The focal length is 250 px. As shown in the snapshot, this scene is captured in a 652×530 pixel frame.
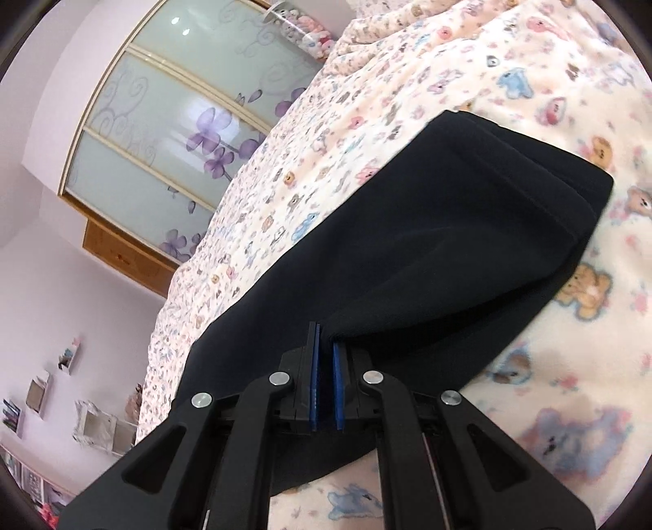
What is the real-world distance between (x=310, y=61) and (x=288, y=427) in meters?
2.221

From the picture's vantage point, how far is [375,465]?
0.095 meters

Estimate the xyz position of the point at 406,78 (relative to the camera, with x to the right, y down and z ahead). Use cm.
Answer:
(10.6, -24.7, 25.3)

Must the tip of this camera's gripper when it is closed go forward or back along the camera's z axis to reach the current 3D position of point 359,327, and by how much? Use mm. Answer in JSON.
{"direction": "back", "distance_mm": 21}

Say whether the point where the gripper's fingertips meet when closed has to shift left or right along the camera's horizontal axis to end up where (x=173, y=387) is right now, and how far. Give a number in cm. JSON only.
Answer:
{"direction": "left", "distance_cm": 38.5}

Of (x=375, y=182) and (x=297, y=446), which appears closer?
(x=297, y=446)

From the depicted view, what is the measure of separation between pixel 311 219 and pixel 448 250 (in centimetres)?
19.0

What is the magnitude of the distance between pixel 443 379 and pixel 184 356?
596 mm

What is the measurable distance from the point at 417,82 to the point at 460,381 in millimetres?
306

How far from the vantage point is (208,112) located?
1586 millimetres

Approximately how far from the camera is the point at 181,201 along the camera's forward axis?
6.378ft

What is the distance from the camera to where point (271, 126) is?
1.787 m

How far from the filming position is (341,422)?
0.205 ft

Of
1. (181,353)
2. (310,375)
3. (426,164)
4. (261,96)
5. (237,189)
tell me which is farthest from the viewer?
(261,96)

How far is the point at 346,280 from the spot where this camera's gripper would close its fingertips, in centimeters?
5.4

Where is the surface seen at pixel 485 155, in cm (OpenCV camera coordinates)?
(9.4, -6.5, 11.7)

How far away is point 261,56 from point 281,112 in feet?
1.782

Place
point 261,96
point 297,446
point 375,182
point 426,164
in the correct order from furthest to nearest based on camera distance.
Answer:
point 261,96 > point 375,182 > point 426,164 > point 297,446

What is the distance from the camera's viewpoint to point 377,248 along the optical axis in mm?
164

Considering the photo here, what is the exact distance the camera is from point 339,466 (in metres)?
0.107

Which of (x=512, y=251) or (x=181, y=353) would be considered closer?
(x=512, y=251)

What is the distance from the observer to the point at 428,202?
14.7cm

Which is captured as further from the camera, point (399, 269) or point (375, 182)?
point (375, 182)

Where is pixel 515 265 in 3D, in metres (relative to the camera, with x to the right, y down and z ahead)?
(0.084, 0.000, 0.088)

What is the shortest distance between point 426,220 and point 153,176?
2.367 metres

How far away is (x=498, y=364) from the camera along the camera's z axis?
8.0cm

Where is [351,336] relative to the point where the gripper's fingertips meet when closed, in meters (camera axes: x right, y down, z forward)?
(0.010, -0.006, -0.023)
